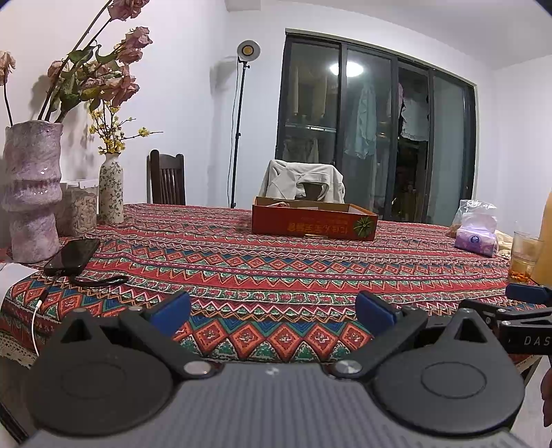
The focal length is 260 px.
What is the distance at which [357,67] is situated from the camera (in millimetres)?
2168

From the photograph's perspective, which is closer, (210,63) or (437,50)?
(210,63)

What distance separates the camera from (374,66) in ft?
7.071

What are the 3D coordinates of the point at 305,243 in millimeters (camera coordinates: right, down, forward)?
(71, 30, 584)

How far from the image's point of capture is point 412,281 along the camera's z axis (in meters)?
0.391

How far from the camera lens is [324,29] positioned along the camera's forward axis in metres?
1.933

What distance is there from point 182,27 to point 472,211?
1.682 meters

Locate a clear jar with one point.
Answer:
[78, 210]

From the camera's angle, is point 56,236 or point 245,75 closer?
point 56,236

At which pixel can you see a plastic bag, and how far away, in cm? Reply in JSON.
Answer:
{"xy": [472, 206], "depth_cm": 76.2}

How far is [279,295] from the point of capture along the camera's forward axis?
0.326m

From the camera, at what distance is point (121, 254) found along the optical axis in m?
0.385

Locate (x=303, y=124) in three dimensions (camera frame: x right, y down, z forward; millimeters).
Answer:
(281, -1025, 2360)

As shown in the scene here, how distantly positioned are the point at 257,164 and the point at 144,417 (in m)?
2.246

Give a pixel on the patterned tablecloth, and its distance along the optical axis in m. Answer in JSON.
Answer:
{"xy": [276, 272], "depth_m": 0.403}

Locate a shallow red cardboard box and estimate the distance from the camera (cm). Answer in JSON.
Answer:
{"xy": [312, 224], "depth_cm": 63.7}

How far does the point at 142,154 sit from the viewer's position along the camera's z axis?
962mm

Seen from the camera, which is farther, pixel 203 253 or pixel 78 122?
pixel 78 122

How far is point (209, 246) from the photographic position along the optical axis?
0.503 metres

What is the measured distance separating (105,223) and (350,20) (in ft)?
9.099

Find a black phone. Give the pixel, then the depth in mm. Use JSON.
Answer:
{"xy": [72, 257], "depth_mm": 329}

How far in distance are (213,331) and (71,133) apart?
65.0 cm
